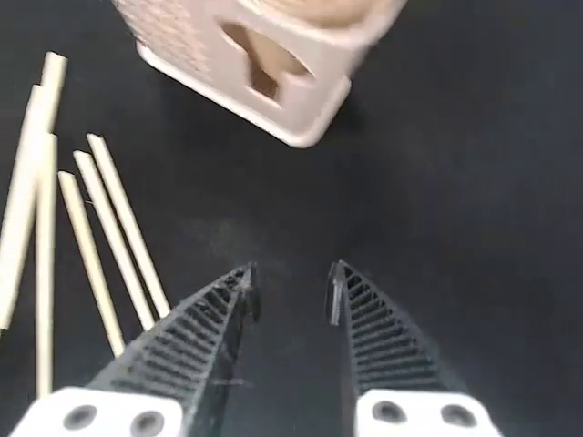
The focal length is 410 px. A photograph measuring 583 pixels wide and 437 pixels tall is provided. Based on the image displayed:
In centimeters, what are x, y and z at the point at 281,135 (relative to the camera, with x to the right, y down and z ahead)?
(-0.3, -5.5, 29.0)

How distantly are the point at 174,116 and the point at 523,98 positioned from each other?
0.826 feet

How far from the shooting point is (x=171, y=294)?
0.288 meters

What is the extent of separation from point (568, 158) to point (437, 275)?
0.423ft

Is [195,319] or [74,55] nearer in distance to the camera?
[195,319]

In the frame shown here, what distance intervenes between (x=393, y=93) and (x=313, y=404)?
22.8cm

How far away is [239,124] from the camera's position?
0.293 meters

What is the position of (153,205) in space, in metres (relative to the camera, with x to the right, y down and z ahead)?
(-0.092, -0.005, 0.289)

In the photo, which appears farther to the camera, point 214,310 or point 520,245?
point 520,245

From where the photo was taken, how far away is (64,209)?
28.6 centimetres

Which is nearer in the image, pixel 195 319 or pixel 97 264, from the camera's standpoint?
pixel 195 319

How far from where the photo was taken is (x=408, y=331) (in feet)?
0.322

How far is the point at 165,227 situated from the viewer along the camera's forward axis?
289mm

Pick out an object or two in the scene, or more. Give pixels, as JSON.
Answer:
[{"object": "basket", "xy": [274, 64]}]

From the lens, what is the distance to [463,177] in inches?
11.80

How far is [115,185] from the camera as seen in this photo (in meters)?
0.287

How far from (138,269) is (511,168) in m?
0.275

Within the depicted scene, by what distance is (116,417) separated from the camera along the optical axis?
7.3 cm
